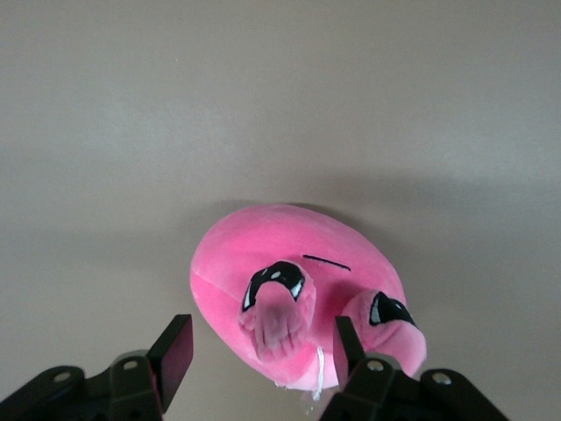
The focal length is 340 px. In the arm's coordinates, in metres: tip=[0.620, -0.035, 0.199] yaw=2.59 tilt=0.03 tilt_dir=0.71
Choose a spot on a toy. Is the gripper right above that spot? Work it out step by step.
Toy: at (289, 254)
Where the gripper would land: (266, 311)
Offset right in the picture ≈ 0.014 m
Offset up in the picture ≈ 0.025 m
Picture right, in the arm's axes = (cos(yaw), sin(yaw)) = (cos(2.59), sin(2.59)) = (-0.852, 0.524)
Picture up, in the arm's axes = (-sin(yaw), cos(yaw)) = (-0.524, -0.852)
Move = offset right × picture right + offset up × picture up = 0.014 × (-0.852, 0.524) + 0.025 × (-0.524, -0.852) = (-0.025, -0.014) m
New position = tip + move = (0.620, -0.035) + (-0.025, -0.014) = (0.595, -0.049) m
Distance to move = √((-0.025)² + (-0.014)²) = 0.029 m
Lined up (within 0.02 m)? 0.029 ≥ 0.02, so no
